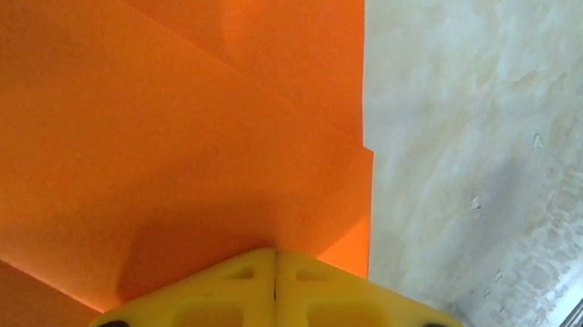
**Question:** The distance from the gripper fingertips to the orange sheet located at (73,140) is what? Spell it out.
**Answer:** fifty-three millimetres

